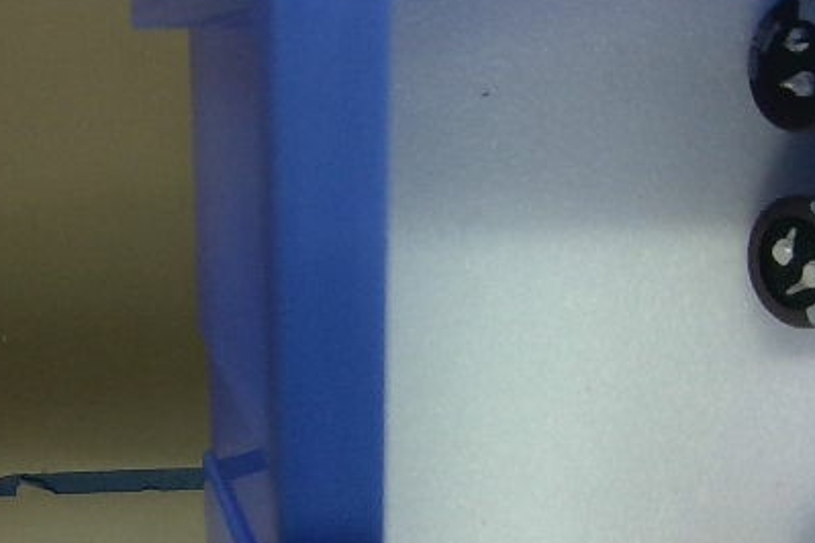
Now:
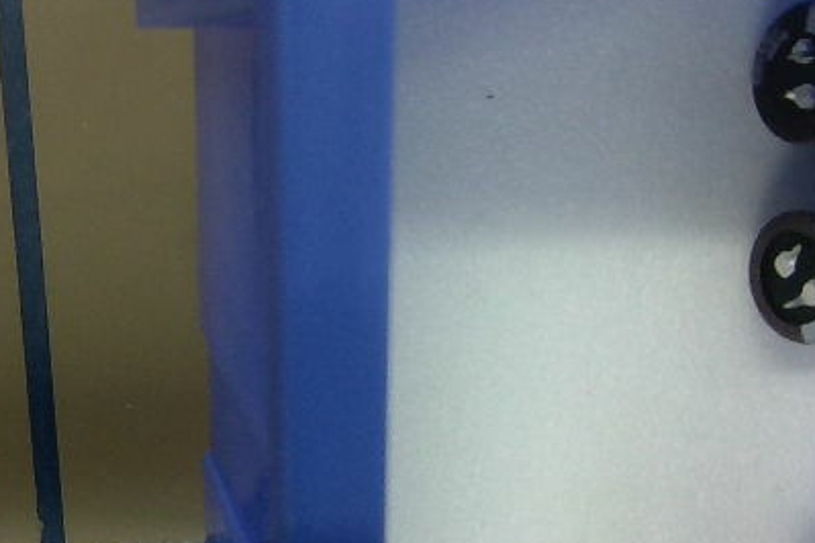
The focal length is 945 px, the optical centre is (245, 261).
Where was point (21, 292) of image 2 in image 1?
out of view
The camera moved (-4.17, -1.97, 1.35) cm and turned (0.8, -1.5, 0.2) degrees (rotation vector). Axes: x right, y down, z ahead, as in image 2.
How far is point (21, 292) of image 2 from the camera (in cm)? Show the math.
In image 1: out of view, so can't triangulate
Estimated depth ≈ 36.2 cm
